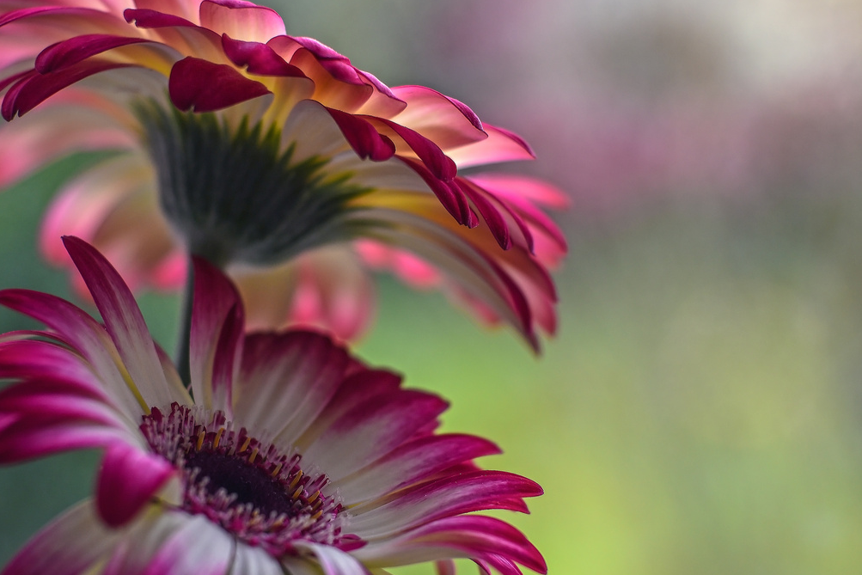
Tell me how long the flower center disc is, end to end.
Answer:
0.6 inches
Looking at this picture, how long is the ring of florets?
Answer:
1.1 inches
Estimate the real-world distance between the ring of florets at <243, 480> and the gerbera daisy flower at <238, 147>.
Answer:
1.6 inches
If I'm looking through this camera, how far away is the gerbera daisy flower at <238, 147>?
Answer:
7.2 inches
